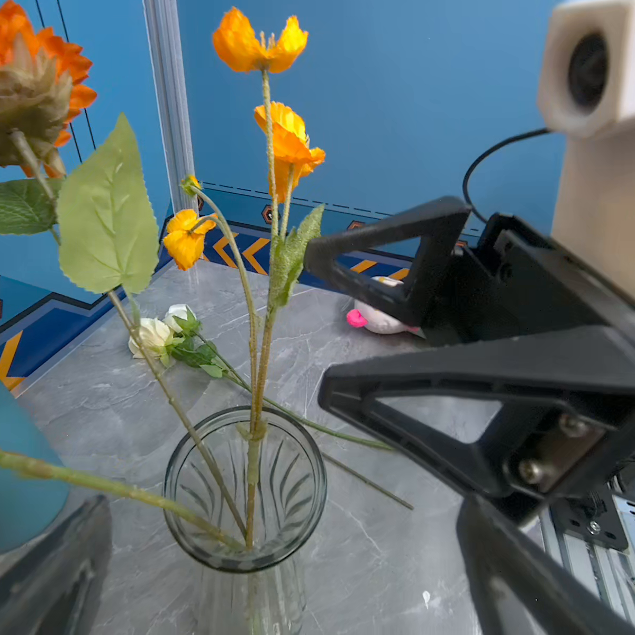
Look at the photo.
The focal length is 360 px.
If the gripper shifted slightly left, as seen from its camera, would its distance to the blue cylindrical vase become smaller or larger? smaller
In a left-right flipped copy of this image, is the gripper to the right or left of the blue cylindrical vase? left
